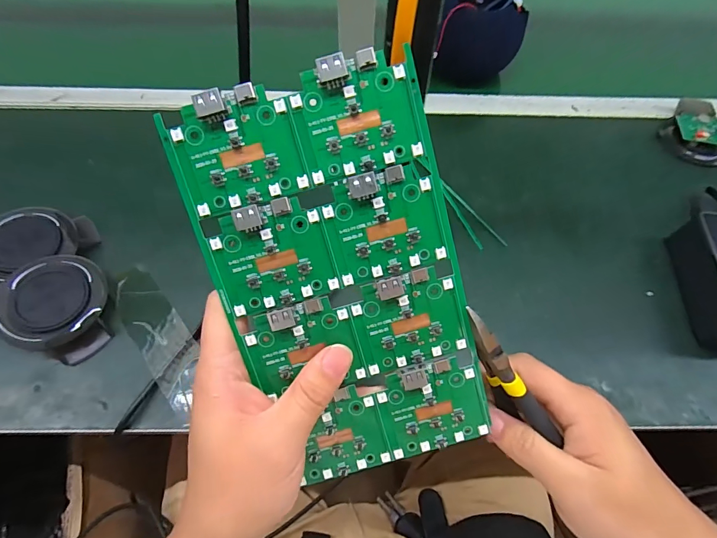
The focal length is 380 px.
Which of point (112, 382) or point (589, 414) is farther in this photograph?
point (112, 382)

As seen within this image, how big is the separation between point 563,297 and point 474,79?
0.353 metres

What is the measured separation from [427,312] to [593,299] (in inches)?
10.49

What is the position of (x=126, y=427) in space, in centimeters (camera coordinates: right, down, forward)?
(-19.2, 13.1, 31.7)

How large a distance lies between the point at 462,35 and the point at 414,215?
0.445m

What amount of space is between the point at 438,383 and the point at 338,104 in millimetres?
158

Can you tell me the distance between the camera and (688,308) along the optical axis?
389 mm

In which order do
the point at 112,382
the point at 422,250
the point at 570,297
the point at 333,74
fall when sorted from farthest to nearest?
the point at 570,297 → the point at 112,382 → the point at 422,250 → the point at 333,74

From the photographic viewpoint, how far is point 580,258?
41.0 centimetres

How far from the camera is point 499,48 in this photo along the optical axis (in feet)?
1.744

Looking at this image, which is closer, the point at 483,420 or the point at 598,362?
the point at 483,420

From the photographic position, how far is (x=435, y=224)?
0.200m

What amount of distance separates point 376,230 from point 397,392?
0.305 feet

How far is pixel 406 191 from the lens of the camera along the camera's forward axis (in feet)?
0.641

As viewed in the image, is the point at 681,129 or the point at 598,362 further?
the point at 681,129

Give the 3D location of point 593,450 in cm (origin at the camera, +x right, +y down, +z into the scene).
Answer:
(12.6, 9.8, 20.7)

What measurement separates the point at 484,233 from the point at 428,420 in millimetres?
260

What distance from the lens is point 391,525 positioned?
0.463 m

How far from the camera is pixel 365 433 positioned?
0.726 ft

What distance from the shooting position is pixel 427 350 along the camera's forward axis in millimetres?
216

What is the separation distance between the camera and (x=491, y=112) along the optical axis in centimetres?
51.4

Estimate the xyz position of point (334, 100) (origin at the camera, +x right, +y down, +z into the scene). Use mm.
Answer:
(-11, -81, 185)

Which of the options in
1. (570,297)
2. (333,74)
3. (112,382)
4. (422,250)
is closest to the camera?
(333,74)
